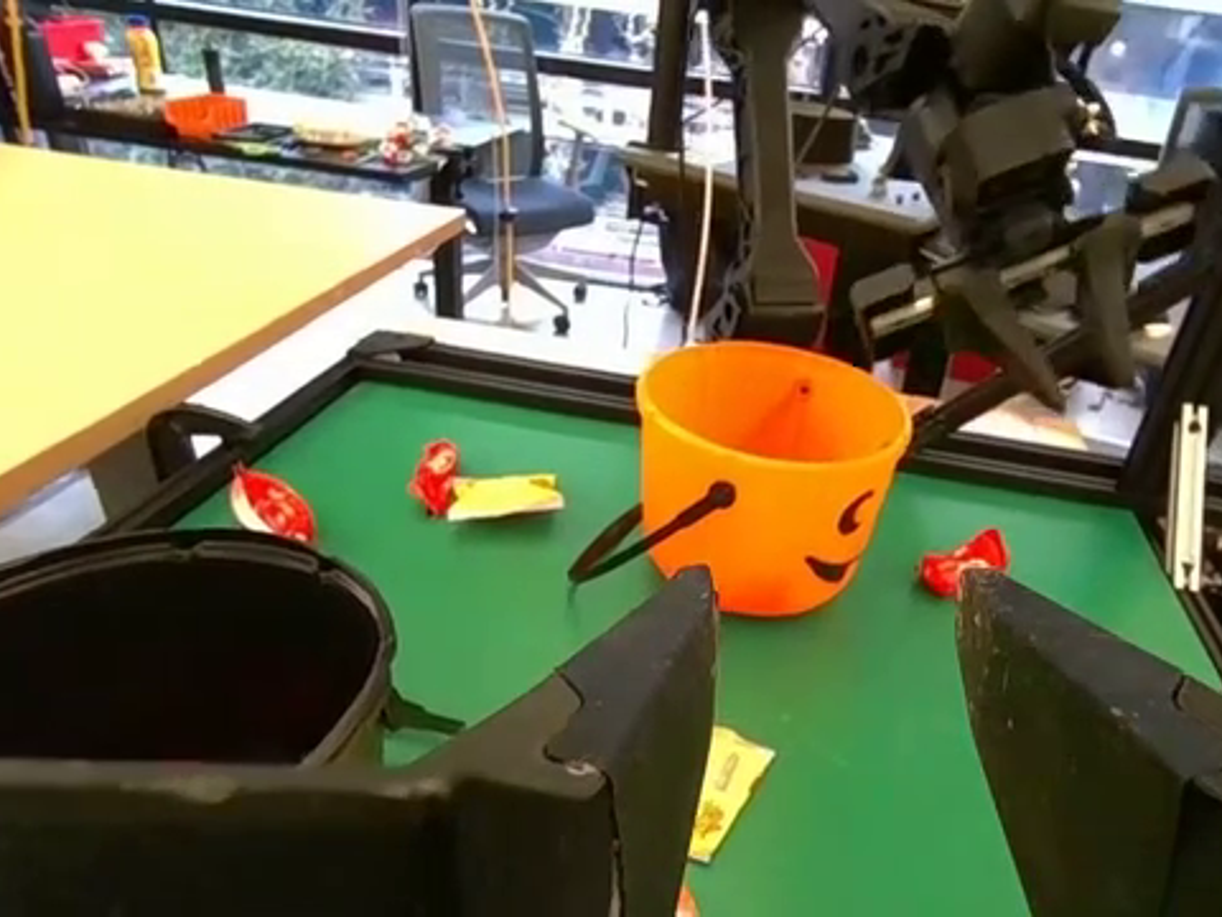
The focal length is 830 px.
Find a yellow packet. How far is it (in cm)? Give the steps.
Position in the image: (490, 497)
Endpoints: (453, 501), (559, 493)
Size in the image = √((559 − 453)² + (501 − 493)²) = 106 px
True size ≈ 7.5 cm
Distance = focal length × true size / size in the image = 830 × 7.5 / 106 = 58.7 cm
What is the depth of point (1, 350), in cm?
67.4
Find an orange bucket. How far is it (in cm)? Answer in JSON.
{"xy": [772, 429], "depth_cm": 62.1}
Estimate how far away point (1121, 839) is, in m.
0.066
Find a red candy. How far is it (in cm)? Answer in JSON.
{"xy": [439, 459], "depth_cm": 62.4}
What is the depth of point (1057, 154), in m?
0.371
